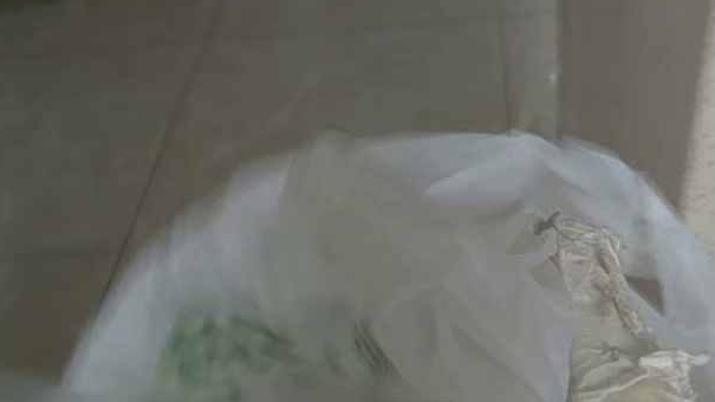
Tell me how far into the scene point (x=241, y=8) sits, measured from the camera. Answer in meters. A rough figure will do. 1.76 meters
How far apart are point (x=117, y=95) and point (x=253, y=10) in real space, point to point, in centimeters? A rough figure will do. 36 centimeters
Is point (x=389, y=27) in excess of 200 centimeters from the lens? no
